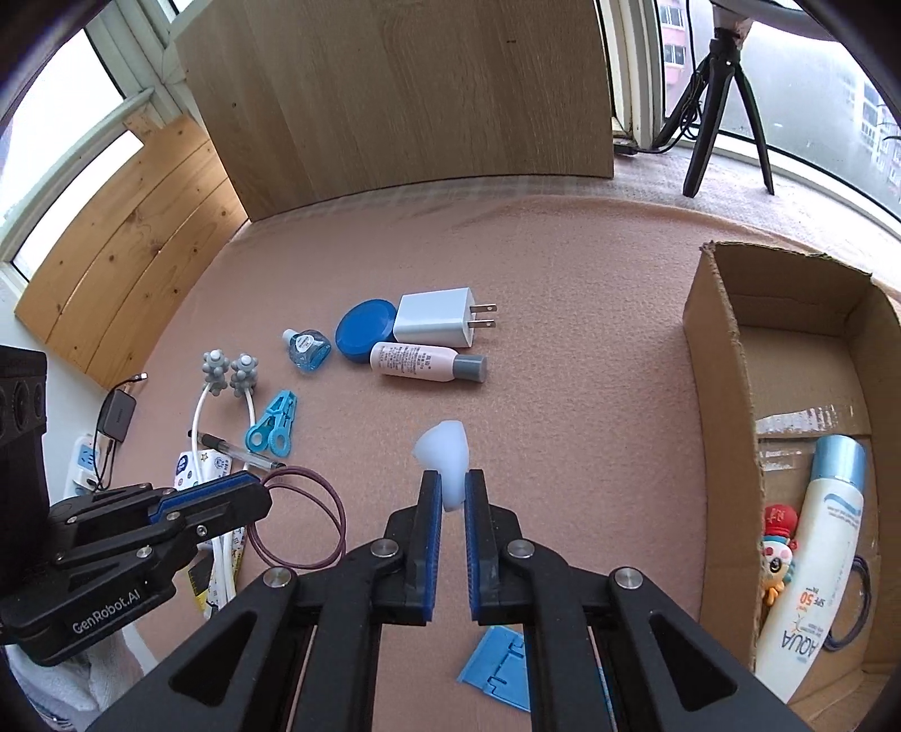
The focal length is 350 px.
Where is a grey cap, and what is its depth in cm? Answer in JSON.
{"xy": [467, 367], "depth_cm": 19.4}
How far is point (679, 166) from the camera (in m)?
0.263
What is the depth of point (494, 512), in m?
0.096
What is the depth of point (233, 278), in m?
0.378
